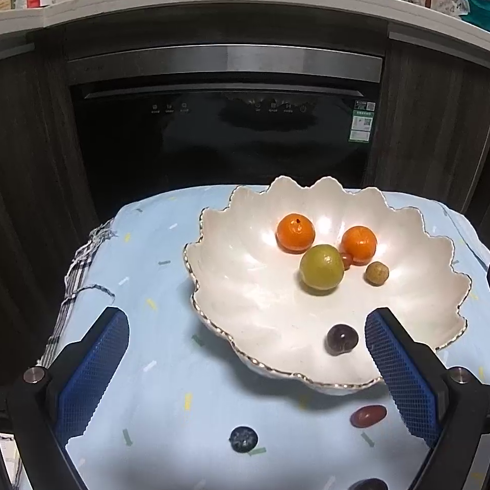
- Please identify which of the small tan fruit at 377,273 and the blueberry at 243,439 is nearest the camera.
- the blueberry
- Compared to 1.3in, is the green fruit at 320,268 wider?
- yes
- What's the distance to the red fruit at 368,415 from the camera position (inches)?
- ~8.0in
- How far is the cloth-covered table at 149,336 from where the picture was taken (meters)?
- ~0.276m
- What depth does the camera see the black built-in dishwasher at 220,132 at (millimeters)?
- ~564mm
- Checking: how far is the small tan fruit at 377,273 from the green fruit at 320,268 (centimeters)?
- ~7.3cm
